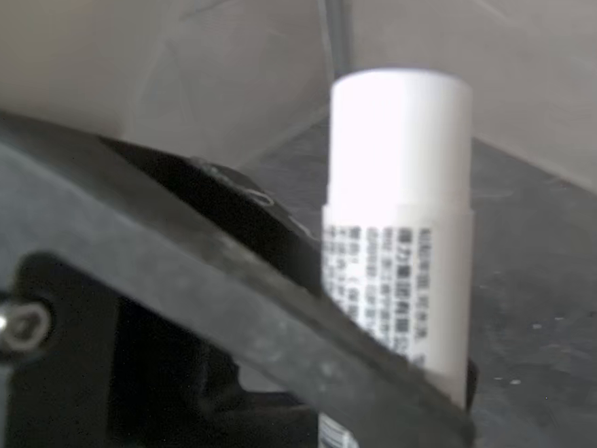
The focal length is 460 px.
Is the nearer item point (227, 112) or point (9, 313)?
point (9, 313)

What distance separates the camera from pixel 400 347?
6.3 centimetres

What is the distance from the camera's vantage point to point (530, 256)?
50.3cm

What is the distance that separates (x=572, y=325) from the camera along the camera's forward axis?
0.430 meters

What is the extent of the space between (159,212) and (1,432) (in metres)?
0.034

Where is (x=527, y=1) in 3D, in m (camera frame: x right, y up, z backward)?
(0.283, 0.256, -0.542)

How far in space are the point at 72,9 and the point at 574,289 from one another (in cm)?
51.2

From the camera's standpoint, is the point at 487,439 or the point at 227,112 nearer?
the point at 487,439

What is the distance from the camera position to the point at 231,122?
786 millimetres

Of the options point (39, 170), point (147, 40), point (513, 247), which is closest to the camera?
point (39, 170)

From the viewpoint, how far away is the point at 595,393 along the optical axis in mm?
377

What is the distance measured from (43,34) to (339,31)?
0.790m

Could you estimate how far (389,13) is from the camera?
731mm

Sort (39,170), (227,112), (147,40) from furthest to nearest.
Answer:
(227,112) > (147,40) > (39,170)

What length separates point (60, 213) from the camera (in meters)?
0.065

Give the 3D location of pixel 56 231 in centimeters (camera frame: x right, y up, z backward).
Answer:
(-3.0, -0.1, -6.6)

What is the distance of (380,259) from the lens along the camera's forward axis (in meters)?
0.064

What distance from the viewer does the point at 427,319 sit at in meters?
0.063

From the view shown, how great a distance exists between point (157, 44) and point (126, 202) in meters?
0.057

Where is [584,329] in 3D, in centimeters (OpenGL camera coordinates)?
(30.0, -10.3, -42.3)

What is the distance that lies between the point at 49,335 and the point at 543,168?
657 mm

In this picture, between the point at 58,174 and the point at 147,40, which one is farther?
the point at 147,40
